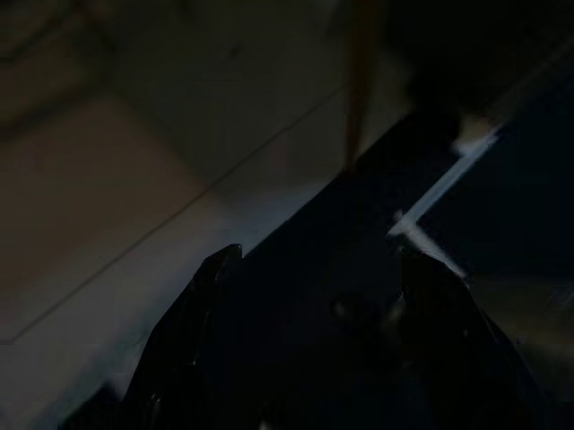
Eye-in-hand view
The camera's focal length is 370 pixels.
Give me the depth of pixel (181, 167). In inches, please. 35.1
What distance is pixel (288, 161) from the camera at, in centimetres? 93.4
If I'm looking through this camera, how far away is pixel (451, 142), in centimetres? 103.5
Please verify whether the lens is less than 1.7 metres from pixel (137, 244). yes
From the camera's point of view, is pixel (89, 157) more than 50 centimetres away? yes
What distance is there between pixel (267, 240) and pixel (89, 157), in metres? 0.470
